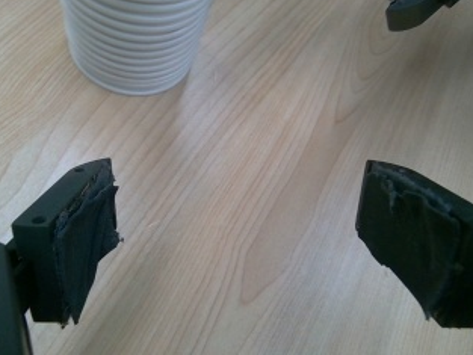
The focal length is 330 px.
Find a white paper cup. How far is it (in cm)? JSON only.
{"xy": [133, 30], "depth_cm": 13.9}
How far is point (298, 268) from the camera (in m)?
0.170
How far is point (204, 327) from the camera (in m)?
0.150
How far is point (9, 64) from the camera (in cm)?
17.3
